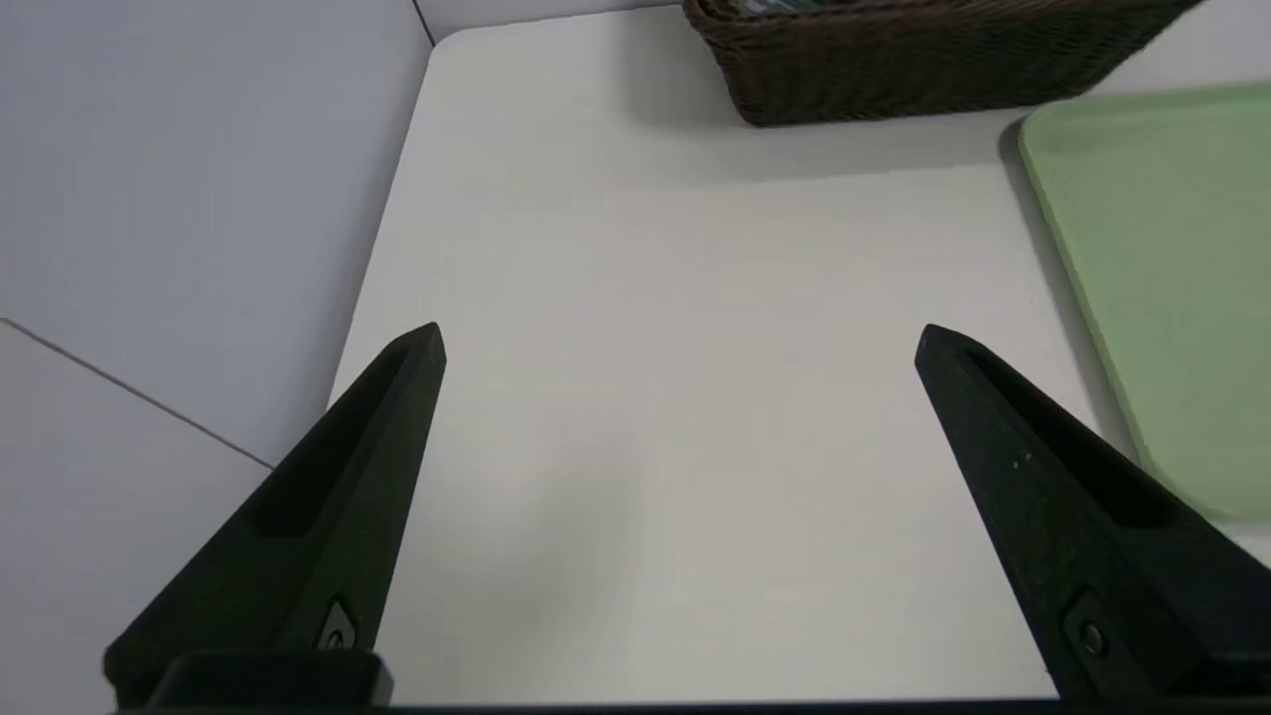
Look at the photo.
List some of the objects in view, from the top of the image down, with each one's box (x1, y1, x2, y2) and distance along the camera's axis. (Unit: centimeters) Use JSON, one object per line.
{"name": "brown wicker basket", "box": [682, 0, 1200, 126], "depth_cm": 37.6}
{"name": "green tray", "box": [1020, 84, 1271, 519], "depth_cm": 35.6}

